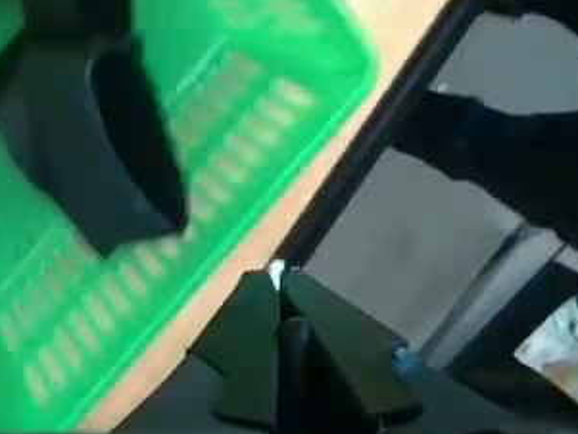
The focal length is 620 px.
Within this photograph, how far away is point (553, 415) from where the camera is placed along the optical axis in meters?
1.948

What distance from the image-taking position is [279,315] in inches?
3.36

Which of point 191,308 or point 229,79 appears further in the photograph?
point 191,308

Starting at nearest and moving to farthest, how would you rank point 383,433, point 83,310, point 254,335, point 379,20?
point 383,433 < point 254,335 < point 83,310 < point 379,20

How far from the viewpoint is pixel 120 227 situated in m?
0.152

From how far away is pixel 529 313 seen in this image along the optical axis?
2.239 m

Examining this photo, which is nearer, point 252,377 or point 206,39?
point 252,377

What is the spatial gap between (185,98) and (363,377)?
148 mm

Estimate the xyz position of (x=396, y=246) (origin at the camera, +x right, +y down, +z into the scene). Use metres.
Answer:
(0.289, 0.081, 1.766)

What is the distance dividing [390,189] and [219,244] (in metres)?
1.480

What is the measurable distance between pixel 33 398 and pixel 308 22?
13.6 centimetres

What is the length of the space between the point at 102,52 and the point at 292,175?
0.063 metres

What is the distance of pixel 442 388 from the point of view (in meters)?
0.067

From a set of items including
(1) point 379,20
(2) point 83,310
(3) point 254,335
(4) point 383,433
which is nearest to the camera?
(4) point 383,433

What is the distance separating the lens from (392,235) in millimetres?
1730

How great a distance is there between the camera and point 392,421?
59 mm

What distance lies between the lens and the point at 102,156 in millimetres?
139

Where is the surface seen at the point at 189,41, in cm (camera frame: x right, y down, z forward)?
(-3.2, -5.6, 19.3)

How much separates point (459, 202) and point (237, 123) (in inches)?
67.47

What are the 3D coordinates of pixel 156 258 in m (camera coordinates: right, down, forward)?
(-0.040, 0.012, 0.183)

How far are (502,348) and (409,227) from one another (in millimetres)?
710

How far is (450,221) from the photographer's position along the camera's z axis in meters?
1.853

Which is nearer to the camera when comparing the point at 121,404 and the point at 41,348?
the point at 41,348
